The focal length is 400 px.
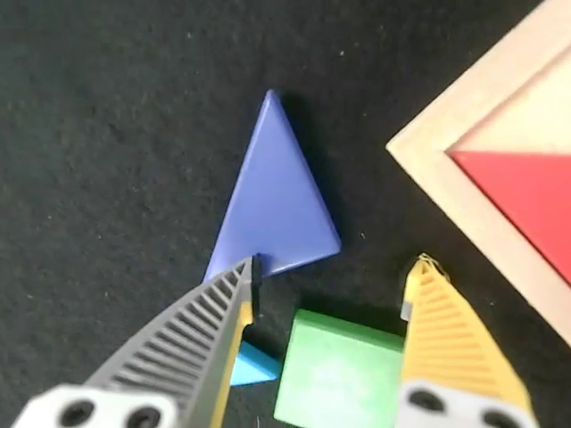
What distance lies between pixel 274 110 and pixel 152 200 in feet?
0.155

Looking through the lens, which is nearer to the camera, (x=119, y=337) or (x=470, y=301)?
(x=470, y=301)

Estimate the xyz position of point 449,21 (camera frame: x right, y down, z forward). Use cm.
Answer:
(4.1, -4.4, 9.6)

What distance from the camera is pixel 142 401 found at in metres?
0.071

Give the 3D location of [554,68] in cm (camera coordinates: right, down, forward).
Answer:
(6.4, -3.2, 9.3)

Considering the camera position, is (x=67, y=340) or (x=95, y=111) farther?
(x=67, y=340)

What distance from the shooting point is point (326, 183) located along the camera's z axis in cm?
11.1

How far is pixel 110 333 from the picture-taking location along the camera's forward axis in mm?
137

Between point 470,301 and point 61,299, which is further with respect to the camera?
point 61,299

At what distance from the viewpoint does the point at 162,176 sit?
0.394 feet

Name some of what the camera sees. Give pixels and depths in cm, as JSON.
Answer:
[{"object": "violet-blue triangle", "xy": [274, 196], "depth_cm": 10.8}, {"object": "green square", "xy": [334, 380], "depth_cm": 11.5}]

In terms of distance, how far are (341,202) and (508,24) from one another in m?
0.057

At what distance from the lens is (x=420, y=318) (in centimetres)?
9.5

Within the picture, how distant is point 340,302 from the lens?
0.118 meters

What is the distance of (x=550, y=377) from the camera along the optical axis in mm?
110

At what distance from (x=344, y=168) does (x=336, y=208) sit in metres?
0.011

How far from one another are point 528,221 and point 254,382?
0.091m

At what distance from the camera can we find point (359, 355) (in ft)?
0.367
